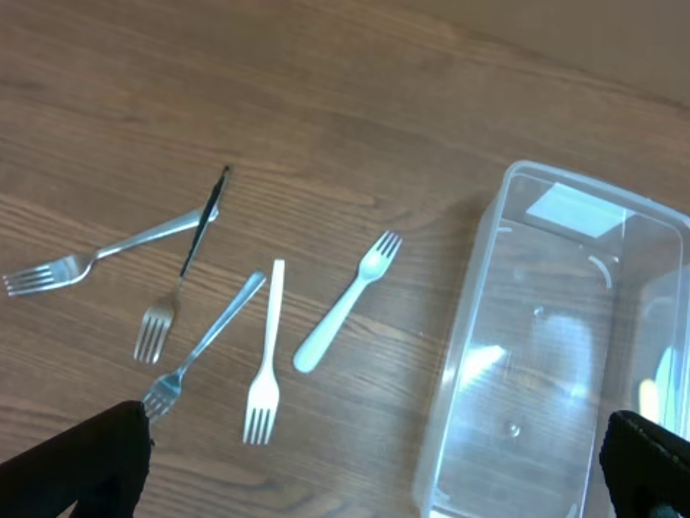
[request] Would tapping the container at column 575, row 310 from the right move it closer to the middle of the image?
[reply] yes
[request] Would turning the camera right reduce the error in centring the container at column 575, row 310?
[reply] yes
